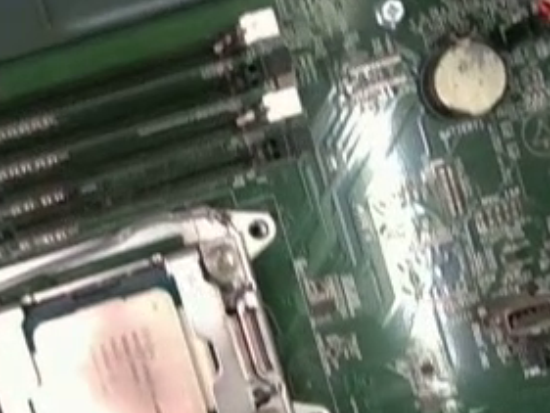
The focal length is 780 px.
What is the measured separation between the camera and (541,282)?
0.233m

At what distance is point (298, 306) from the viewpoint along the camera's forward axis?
0.718 feet

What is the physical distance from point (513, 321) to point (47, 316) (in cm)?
12.4

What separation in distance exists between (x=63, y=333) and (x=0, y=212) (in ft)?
0.122

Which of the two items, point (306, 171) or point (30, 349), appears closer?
point (30, 349)

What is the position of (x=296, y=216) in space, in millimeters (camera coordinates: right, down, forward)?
(5, 3, 220)

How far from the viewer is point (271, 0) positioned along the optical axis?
0.221m

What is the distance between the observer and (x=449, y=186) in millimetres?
229

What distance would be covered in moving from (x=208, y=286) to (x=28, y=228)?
51 millimetres

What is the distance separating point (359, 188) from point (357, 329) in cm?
3.9

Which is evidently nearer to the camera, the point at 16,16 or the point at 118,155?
the point at 16,16

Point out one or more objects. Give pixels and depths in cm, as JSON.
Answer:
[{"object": "cpu", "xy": [114, 382], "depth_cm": 20.0}, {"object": "green motherboard", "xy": [464, 261], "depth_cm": 22.9}]

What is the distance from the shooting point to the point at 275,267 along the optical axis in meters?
0.218

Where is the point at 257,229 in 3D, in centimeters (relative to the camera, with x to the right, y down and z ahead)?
(-0.5, 0.7, 21.8)

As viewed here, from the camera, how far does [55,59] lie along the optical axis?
208mm

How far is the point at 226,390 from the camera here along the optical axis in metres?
0.206

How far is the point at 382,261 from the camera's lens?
0.736 ft

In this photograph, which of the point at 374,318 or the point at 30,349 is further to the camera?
the point at 374,318
